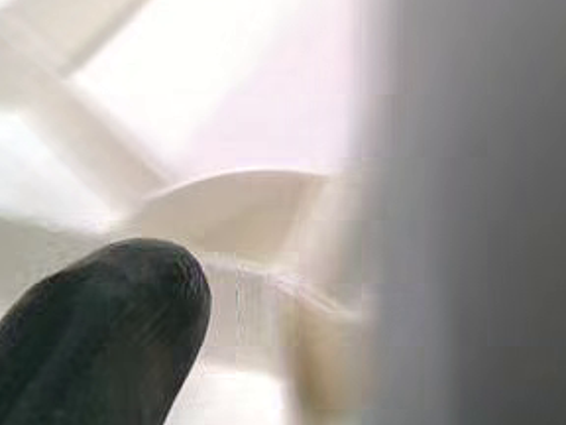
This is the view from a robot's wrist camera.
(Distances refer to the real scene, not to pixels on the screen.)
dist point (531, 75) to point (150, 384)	1.9 in.
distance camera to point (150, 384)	3.2 in.
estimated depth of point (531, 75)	3.0 in.
